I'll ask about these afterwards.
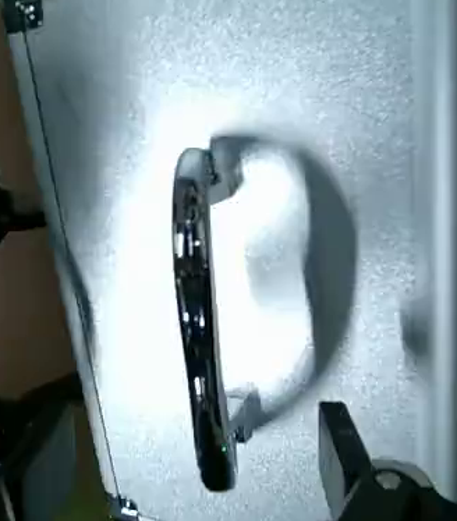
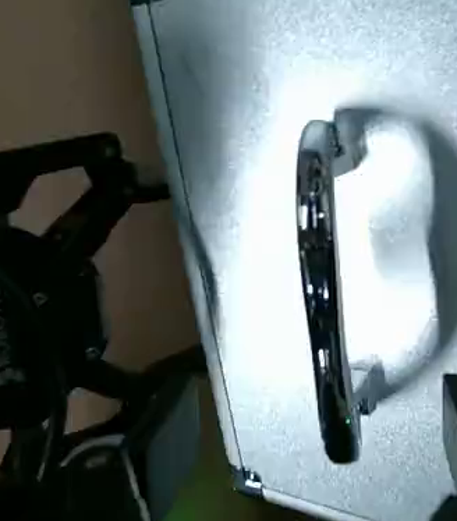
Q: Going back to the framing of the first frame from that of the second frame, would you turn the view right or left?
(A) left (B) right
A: B
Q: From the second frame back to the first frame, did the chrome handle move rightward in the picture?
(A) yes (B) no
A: B
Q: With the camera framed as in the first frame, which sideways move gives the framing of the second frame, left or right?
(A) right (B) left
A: B
